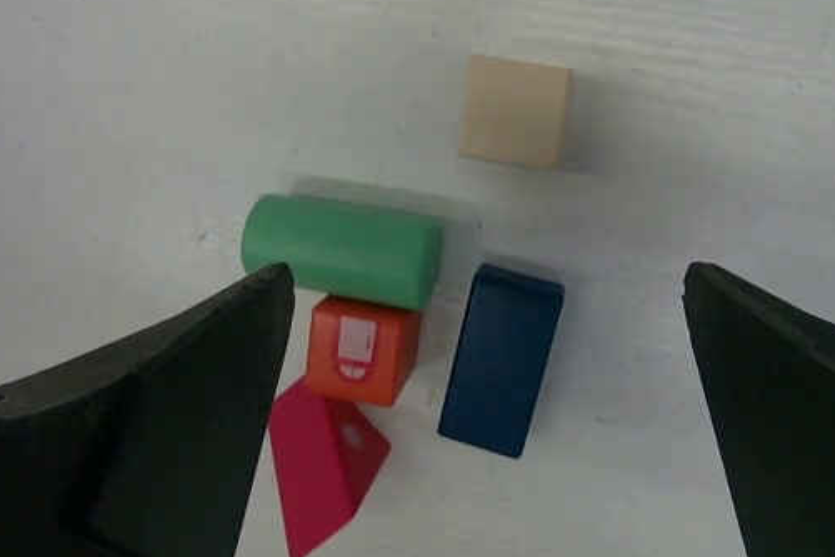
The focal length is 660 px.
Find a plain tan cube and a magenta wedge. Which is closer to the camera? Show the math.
Plain tan cube: pixel (515, 112), depth ≈ 18.9 cm
Magenta wedge: pixel (329, 461), depth ≈ 21.4 cm
Compare the depths: 18.9 < 21.4
Answer: plain tan cube
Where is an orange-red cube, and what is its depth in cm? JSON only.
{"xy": [360, 349], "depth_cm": 20.4}
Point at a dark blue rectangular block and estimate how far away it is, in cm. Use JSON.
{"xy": [502, 359], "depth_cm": 21.5}
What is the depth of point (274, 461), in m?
0.247
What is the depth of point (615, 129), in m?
0.214
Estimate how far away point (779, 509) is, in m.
0.102
